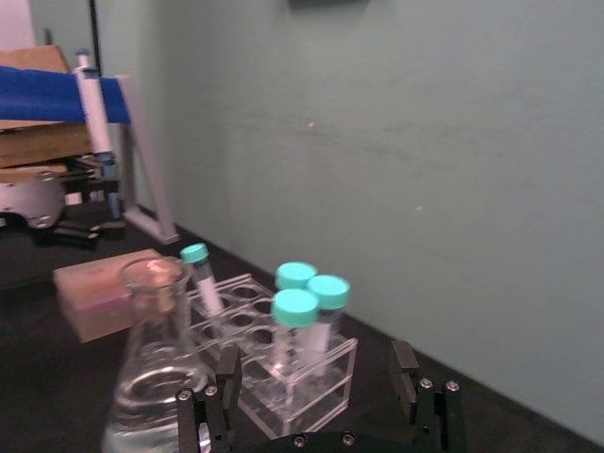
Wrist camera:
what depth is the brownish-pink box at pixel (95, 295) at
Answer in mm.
386 mm
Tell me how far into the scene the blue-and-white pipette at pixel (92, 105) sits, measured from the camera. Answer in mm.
522 mm
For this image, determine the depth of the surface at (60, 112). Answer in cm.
51.5 cm
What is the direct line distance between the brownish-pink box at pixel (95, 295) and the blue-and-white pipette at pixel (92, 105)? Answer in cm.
29.1 cm
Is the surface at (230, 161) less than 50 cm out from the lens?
no
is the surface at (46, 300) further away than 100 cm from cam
no
